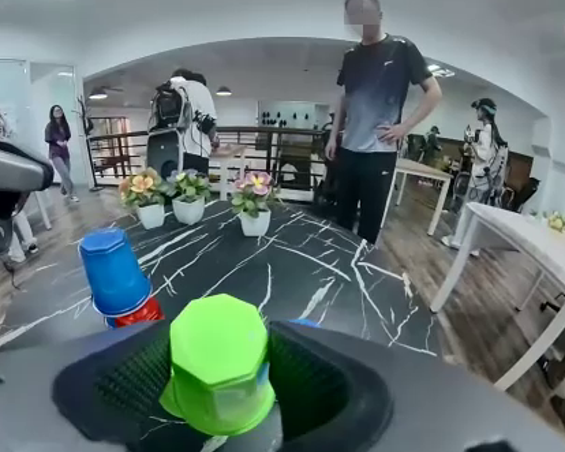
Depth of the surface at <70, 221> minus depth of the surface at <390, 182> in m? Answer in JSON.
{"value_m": 0.40}

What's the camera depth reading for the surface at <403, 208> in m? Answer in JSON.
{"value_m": 3.26}

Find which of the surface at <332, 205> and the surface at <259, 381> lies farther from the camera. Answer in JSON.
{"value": "surface at <332, 205>"}

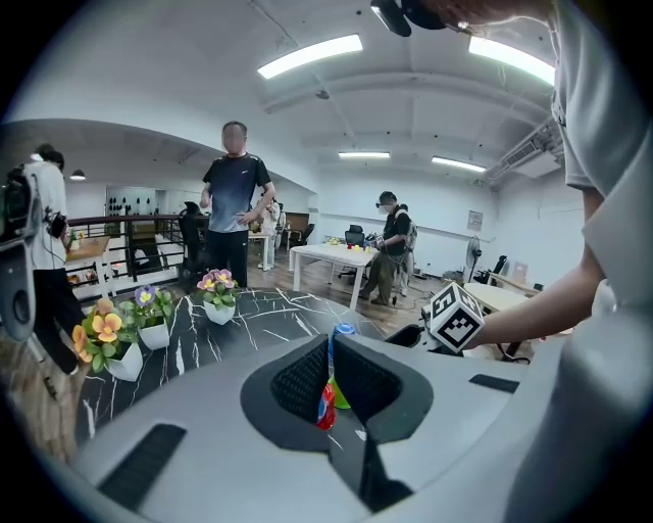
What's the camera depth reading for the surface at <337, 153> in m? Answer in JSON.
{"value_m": 4.17}

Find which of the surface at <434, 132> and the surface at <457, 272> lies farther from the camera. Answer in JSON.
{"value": "surface at <457, 272>"}

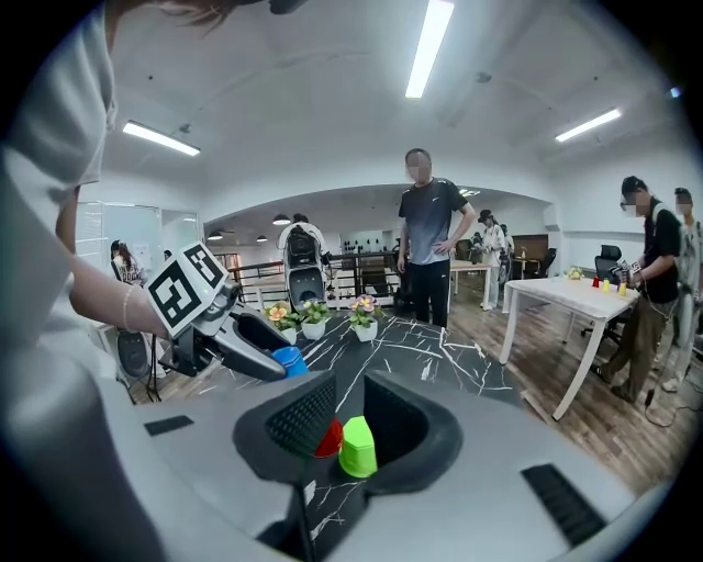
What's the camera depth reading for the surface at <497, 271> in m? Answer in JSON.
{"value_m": 2.13}

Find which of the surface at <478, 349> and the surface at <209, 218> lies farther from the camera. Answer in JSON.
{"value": "surface at <209, 218>"}

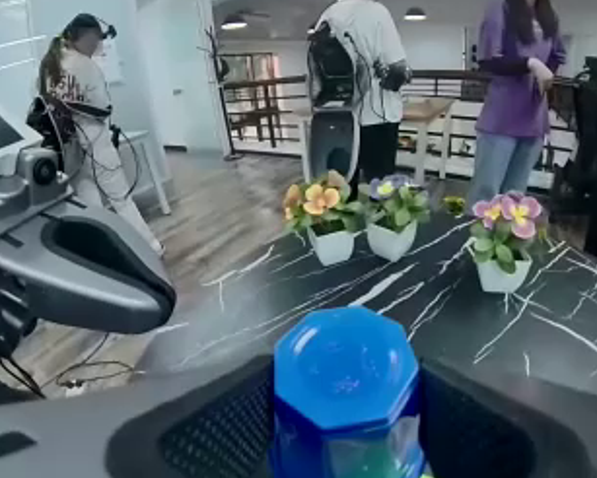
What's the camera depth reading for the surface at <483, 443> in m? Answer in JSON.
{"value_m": 0.07}

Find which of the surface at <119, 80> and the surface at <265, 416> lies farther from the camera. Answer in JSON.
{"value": "surface at <119, 80>"}

